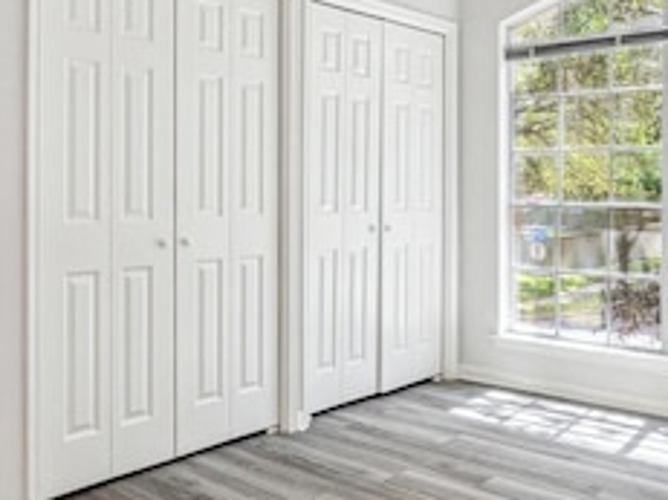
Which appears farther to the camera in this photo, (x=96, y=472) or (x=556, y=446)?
(x=556, y=446)

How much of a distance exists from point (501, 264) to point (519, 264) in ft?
0.35

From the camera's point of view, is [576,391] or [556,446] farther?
[576,391]

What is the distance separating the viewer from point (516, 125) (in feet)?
15.7

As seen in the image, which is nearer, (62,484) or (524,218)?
(62,484)

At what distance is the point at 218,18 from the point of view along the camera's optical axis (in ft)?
11.2

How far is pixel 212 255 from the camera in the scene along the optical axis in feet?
11.5

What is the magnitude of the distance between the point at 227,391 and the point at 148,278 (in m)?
0.71

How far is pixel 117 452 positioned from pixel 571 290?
2.73 metres

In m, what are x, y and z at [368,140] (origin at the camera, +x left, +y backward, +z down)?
(-0.18, -4.27, -0.63)

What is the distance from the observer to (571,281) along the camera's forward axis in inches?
183

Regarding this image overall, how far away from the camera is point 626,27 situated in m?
4.26

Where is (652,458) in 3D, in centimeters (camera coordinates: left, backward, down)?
(-139, -364, 89)

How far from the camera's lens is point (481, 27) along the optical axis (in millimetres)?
4732

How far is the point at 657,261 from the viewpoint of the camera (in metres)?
4.33

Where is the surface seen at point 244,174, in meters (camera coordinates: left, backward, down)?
(0.43, -3.61, -0.37)

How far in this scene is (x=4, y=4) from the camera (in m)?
2.59

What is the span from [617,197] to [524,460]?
1.65 metres

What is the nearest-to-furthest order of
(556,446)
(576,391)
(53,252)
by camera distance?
(53,252) < (556,446) < (576,391)

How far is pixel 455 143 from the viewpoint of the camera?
4835 millimetres

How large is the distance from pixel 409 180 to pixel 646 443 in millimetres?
1806

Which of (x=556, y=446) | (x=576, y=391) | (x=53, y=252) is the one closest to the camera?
(x=53, y=252)

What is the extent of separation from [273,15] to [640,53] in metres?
2.04
